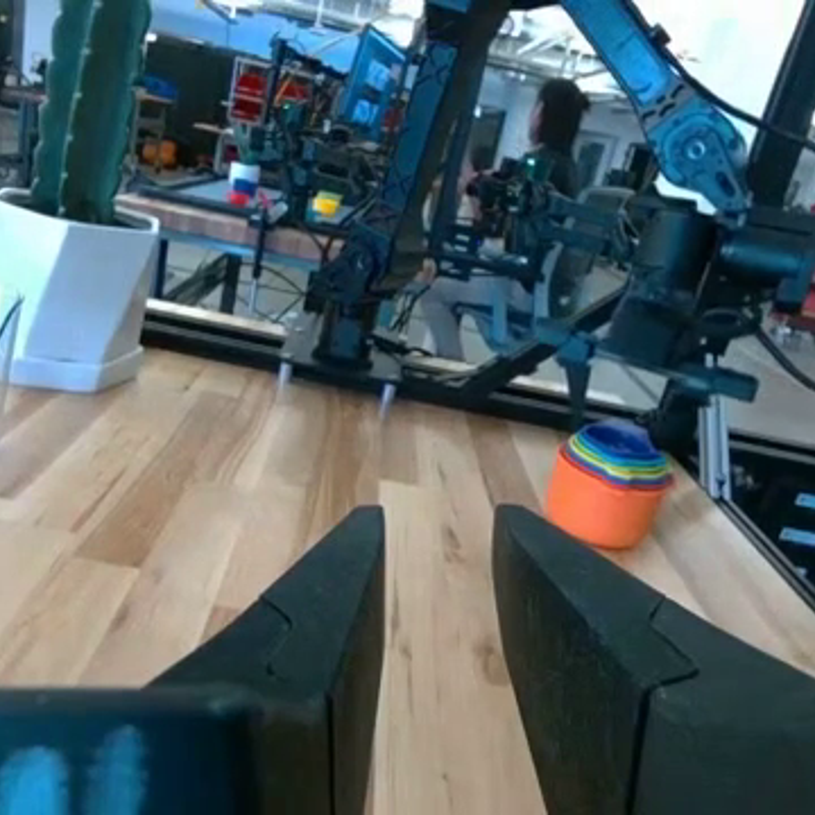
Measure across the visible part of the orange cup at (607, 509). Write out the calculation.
Real size ≈ 7.9 cm
Endpoints: (549, 490), (652, 524)
Size in pixels = √((652 − 549)² + (524 − 490)²) = 108 px
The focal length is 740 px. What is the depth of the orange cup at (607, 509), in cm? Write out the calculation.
Depth = focal length × real size ÷ size in pixels = 740 × 7.9 ÷ 108 = 54.1 cm
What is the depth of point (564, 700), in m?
0.077
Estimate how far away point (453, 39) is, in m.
0.642
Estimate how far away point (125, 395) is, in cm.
62.7
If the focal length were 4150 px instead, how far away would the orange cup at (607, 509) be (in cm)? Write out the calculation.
Depth = focal length × real size ÷ size in pixels = 4150 × 7.9 ÷ 108 = 303.6 cm
